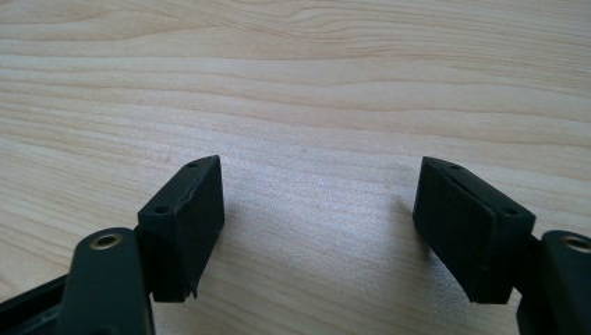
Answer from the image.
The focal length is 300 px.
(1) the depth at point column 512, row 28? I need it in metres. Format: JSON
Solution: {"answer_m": 0.154}
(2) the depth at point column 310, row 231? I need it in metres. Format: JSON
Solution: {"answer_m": 0.103}
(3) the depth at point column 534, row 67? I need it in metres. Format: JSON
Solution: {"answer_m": 0.140}
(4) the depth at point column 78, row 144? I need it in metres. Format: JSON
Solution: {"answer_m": 0.119}
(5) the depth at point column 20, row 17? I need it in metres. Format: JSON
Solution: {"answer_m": 0.156}
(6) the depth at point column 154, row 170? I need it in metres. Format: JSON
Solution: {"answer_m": 0.113}
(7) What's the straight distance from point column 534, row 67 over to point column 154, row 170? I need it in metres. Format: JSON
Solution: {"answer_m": 0.174}
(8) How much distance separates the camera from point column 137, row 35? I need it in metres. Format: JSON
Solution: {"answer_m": 0.150}
